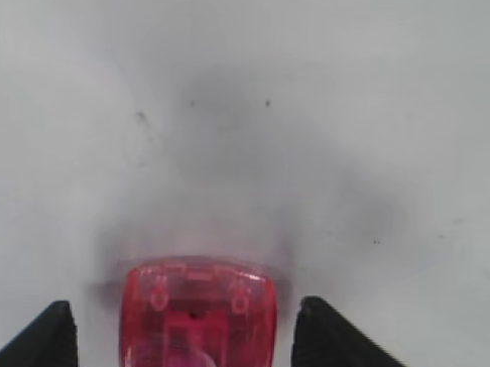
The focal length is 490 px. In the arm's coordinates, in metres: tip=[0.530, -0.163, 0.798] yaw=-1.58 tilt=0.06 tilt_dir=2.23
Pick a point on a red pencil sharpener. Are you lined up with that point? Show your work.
Red pencil sharpener: pixel (199, 341)
Where the gripper would land: (181, 313)
Offset right in the picture ≈ 0.004 m
Offset up in the picture ≈ -0.002 m
Picture right, in the arm's axes = (cos(yaw), sin(yaw)) = (cos(-1.58), sin(-1.58)) = (-0.009, -1.000)
Picture up, in the arm's axes = (-sin(yaw), cos(yaw)) = (1.000, -0.009)
Move = offset right * picture right + offset up * picture up = 0.004 * (-0.009, -1.000) + (-0.002) * (1.000, -0.009) = (-0.002, -0.004) m
Target = tip + move = (0.530, -0.163) + (-0.002, -0.004) = (0.528, -0.167) m
Length of the move = sqrt((-0.002)^2 + (-0.004)^2) = 0.004 m
Lined up (within 0.02 m)? 0.004 < 0.02, so yes
